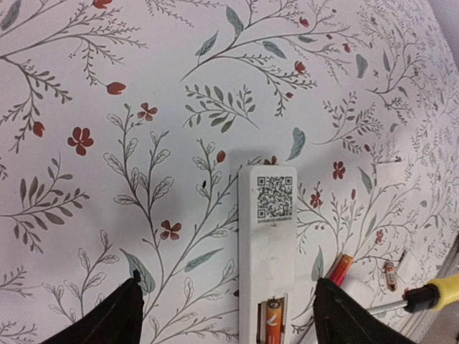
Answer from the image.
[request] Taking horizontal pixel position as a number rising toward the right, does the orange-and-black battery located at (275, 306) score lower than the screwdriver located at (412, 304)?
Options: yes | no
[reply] yes
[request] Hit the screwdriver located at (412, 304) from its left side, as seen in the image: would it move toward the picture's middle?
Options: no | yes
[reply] no
